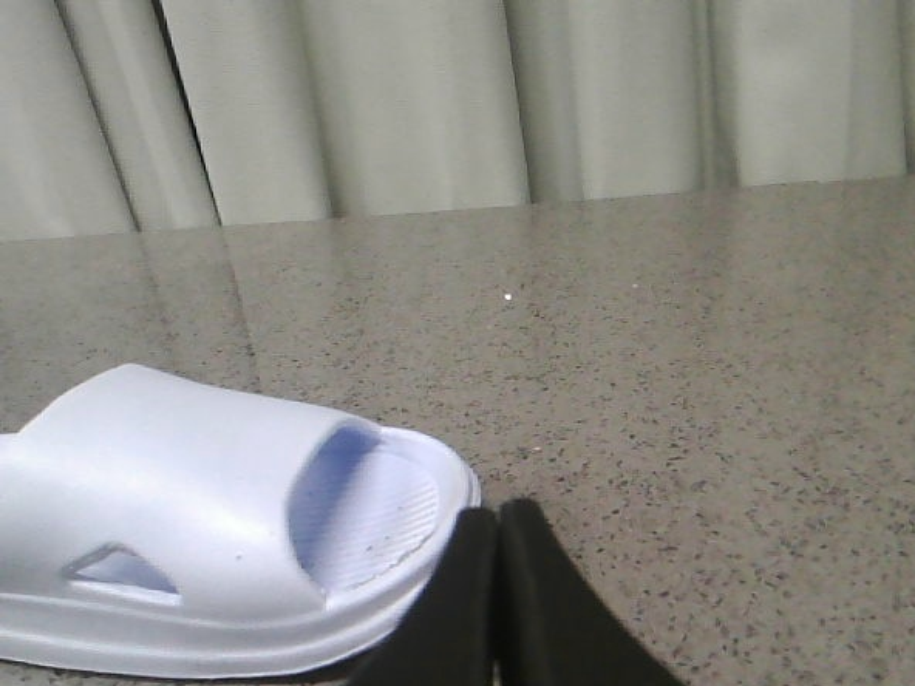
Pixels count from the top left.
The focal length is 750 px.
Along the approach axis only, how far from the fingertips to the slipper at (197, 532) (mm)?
69 millimetres
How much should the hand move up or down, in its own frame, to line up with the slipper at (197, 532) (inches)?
1.6 inches down
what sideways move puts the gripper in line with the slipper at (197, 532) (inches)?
3.0 inches to the left
